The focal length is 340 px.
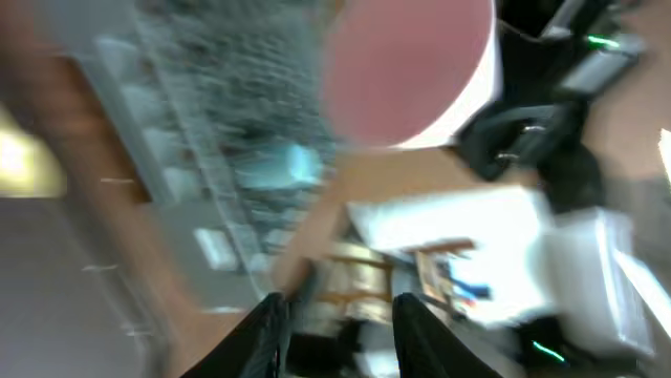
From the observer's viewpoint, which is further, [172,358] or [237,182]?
[237,182]

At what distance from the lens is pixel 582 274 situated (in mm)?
344

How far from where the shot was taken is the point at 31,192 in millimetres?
264

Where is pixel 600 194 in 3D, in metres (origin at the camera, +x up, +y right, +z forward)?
(-0.004, 0.227, 0.292)

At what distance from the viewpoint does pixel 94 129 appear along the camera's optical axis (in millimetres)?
319

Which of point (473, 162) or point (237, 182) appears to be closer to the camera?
point (473, 162)

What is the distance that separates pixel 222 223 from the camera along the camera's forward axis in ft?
1.127

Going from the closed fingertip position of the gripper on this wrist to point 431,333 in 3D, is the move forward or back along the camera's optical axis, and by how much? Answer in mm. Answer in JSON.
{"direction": "back", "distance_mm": 24}

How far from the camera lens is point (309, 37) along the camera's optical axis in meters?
0.702

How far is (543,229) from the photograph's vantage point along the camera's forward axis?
1.091 feet

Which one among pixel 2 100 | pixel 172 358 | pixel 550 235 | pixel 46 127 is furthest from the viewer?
pixel 172 358

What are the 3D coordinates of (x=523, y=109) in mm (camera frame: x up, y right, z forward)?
(50, 116, 211)

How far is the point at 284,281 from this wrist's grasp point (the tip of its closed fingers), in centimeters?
55.9

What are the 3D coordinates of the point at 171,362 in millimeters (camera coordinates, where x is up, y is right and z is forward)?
(-191, -185, 374)

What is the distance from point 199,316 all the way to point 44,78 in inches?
11.67

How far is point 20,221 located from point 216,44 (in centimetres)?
31.8

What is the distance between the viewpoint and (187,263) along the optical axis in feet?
1.252

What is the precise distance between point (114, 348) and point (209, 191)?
17.0cm

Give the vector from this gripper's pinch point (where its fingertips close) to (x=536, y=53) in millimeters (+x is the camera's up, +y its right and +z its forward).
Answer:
(138, 153, 163)

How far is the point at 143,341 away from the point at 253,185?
9.01 inches

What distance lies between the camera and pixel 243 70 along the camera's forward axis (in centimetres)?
52.3

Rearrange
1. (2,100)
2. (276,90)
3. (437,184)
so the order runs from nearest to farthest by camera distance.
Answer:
(2,100), (276,90), (437,184)

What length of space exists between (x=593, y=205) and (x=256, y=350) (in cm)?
33.0

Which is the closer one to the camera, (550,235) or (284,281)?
(550,235)

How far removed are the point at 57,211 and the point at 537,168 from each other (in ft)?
1.329

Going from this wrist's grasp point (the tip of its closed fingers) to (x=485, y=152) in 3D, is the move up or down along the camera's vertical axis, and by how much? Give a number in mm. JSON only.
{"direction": "up", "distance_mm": 58}

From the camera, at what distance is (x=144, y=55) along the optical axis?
0.918 feet
